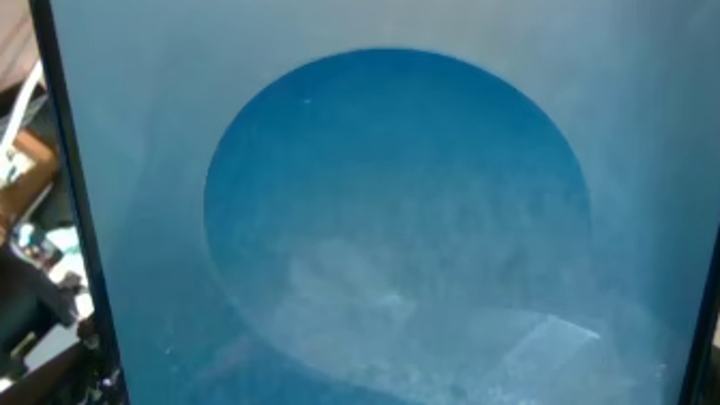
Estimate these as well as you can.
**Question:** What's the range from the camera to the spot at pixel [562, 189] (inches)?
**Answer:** 3 in

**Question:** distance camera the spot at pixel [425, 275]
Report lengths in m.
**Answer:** 0.08 m

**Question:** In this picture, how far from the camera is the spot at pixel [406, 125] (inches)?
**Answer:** 3 in

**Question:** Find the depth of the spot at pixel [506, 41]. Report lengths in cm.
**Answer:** 7 cm

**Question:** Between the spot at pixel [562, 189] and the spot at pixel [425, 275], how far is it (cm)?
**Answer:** 2 cm

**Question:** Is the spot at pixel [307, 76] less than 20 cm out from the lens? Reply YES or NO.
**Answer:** YES

